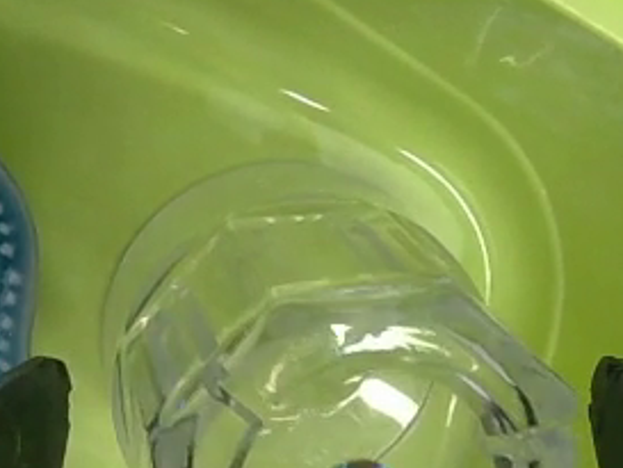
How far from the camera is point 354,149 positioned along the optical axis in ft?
0.682

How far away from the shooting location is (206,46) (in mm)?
197

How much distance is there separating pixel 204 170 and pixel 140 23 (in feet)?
0.112

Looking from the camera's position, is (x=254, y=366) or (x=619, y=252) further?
(x=619, y=252)

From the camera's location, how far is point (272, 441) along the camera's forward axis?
12.7cm

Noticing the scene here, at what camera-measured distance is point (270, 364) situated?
12.3 centimetres

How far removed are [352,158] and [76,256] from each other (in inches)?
2.62

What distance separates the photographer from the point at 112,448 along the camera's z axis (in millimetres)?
211

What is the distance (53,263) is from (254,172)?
0.162 feet

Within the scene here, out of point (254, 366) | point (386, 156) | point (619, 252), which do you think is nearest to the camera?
point (254, 366)

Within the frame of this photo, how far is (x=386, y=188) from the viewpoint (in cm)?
21.1

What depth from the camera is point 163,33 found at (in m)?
0.195

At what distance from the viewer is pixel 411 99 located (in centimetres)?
19.9

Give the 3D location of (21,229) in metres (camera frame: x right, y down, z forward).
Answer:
(-0.056, -0.001, 0.174)

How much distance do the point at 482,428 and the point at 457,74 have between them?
8.1cm

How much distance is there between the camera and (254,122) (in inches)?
8.03

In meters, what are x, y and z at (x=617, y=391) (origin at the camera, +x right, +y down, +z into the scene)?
(0.047, 0.024, 0.135)

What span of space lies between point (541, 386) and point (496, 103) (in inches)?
2.96

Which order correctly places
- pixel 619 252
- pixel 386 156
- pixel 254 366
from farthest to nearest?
pixel 386 156, pixel 619 252, pixel 254 366

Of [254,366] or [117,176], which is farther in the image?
[117,176]

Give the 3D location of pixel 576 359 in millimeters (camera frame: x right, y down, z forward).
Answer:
(62, 29, 207)

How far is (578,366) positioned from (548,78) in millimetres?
77

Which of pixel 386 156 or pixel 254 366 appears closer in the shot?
pixel 254 366
